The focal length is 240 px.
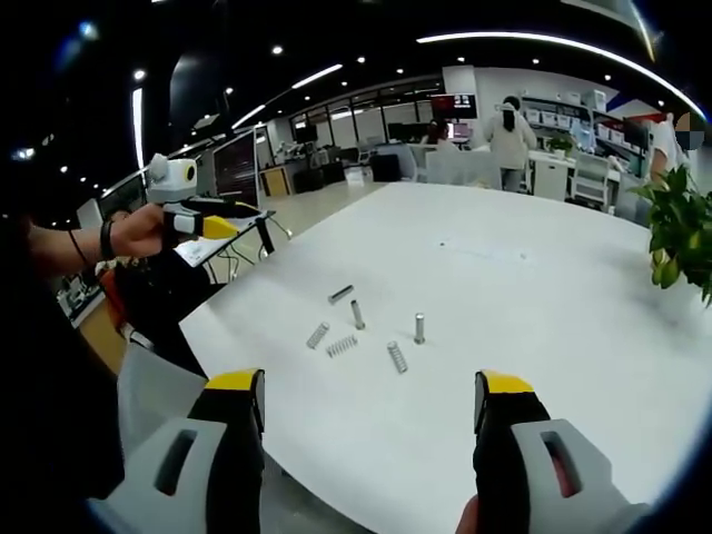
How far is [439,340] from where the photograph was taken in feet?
1.14

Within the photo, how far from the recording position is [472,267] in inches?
19.30

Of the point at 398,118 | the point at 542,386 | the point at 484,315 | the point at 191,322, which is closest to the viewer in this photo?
the point at 542,386

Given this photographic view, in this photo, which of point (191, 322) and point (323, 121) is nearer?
point (191, 322)

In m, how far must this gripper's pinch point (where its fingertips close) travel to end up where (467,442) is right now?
0.20

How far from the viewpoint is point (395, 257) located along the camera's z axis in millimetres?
576

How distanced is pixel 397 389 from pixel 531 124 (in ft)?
18.05

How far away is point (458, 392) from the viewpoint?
26.8 centimetres

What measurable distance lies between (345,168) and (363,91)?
2.28 m

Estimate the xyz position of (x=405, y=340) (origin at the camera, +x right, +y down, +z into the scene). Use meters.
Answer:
(0.064, 0.110, 0.361)

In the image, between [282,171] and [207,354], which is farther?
[282,171]

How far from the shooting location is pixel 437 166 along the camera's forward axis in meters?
1.22

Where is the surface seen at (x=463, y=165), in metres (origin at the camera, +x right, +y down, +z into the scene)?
(0.562, -0.614, 1.170)

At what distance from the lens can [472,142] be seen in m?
2.67

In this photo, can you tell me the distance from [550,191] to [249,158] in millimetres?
2933

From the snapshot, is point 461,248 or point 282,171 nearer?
point 461,248

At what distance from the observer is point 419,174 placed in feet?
7.93

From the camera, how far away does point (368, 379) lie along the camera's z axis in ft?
1.03

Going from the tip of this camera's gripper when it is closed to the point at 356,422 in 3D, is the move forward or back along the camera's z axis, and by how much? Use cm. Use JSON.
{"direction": "forward", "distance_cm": 13.4}

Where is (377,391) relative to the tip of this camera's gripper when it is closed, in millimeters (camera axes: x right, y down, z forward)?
(13, 102, 169)

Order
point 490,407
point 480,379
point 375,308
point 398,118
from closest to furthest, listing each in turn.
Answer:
1. point 490,407
2. point 480,379
3. point 375,308
4. point 398,118

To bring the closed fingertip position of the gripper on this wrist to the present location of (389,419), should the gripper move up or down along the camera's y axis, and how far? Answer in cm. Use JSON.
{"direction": "down", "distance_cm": 12.5}

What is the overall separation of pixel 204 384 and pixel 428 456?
0.39 meters

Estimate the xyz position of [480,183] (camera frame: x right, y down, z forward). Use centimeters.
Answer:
(66.0, -51.3, 117.2)

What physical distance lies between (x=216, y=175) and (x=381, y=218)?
0.65 m

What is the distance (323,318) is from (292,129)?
6.71 m

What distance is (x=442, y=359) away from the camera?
1.043 feet
